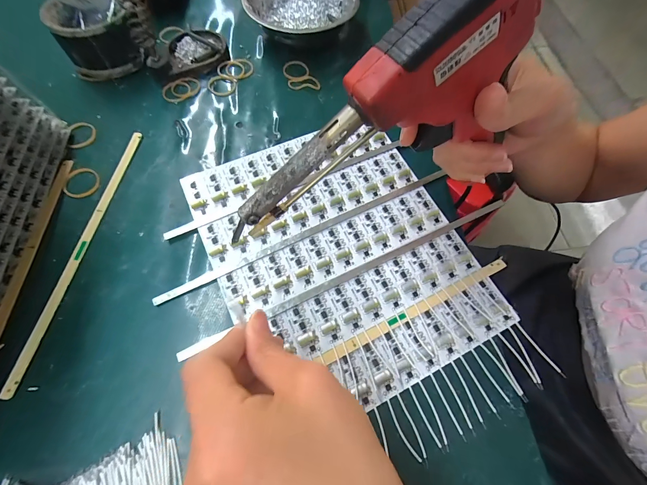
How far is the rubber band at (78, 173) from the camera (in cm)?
25.7
